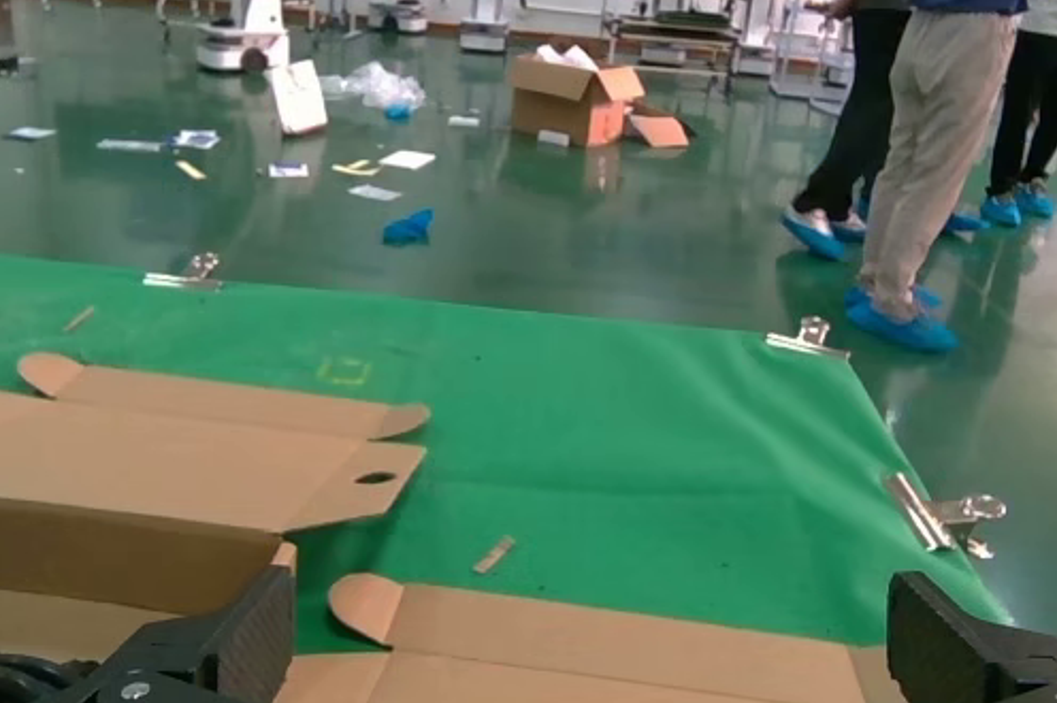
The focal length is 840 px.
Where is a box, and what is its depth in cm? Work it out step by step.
Pixel: (559, 99)
Endpoints: (515, 96), (625, 109)
Span in the image = √((625 - 515)² + (109 - 96)²) = 111 px
Actual span ≈ 59.4 cm
Depth = focal length × actual span / span in the image = 840 × 59.4 / 111 = 449.5 cm
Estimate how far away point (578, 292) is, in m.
2.765
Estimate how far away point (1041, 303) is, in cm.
290.4
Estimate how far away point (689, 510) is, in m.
0.542
